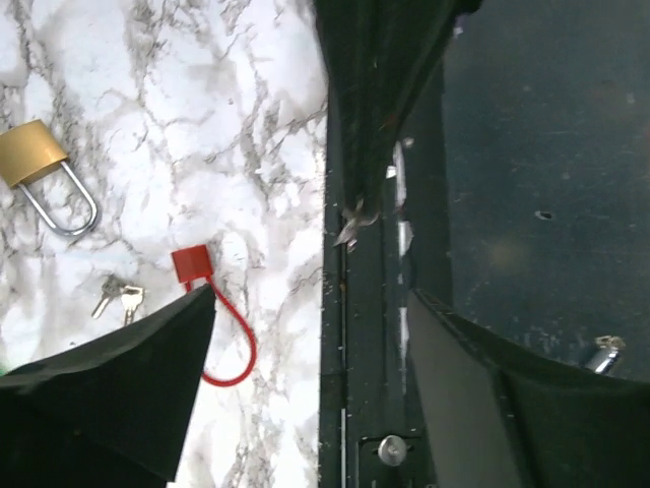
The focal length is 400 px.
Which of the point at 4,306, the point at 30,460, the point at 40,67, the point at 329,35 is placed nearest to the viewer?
the point at 30,460

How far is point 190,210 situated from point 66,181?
119 mm

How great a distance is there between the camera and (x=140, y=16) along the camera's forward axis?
0.423 metres

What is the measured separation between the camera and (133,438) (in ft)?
0.290

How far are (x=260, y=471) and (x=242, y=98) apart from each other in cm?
38.3

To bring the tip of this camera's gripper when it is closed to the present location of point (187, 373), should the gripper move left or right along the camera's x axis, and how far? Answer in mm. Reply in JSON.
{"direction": "left", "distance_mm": 36}

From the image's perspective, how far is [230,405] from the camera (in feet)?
1.256

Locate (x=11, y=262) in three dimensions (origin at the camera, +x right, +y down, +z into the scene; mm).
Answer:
(-290, 13, 361)

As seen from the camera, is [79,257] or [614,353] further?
[614,353]

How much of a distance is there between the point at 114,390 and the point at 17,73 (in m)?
0.451

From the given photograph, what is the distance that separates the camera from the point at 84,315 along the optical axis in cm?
36.7

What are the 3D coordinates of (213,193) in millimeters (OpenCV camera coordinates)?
(-118, -57, 411)

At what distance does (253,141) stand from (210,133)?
45 mm

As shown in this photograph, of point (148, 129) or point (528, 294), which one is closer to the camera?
point (148, 129)

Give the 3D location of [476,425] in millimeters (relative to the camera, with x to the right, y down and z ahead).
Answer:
(31, 37, 82)

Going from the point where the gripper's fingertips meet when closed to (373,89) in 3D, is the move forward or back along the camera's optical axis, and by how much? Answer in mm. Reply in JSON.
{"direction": "back", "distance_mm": 39}

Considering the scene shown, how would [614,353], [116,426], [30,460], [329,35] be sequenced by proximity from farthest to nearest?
[614,353]
[329,35]
[116,426]
[30,460]

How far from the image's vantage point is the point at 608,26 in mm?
570

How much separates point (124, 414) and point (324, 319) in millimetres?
339

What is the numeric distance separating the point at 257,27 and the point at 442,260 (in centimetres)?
34.0

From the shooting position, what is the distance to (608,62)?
22.03 inches

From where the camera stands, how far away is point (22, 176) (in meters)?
0.360

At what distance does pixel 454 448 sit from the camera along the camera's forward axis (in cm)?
9.7

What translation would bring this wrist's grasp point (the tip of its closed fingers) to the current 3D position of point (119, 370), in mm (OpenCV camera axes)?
(-37, 7, -67)

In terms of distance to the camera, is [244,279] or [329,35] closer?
[329,35]

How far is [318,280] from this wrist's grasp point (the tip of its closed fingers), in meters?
0.273

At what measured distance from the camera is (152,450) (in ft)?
0.320
